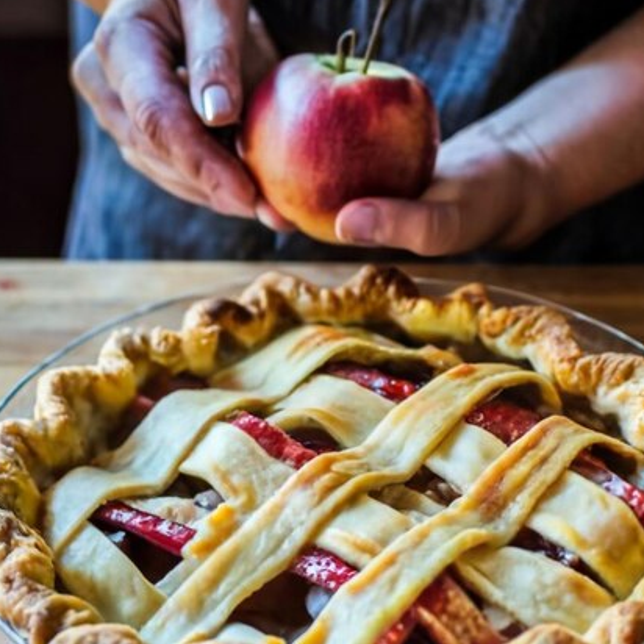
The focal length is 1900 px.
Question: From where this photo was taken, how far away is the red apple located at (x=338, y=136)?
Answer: The depth is 72.2 cm.

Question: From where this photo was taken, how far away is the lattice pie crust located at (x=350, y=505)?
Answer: The depth is 61.8 cm.

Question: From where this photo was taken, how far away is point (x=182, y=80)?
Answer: The depth is 79.0 cm.

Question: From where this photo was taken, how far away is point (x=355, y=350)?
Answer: The depth is 70.9 cm.

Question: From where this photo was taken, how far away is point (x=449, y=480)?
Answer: The depth is 64.2 cm.

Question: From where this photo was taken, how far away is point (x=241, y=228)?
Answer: The depth is 91.1 cm.

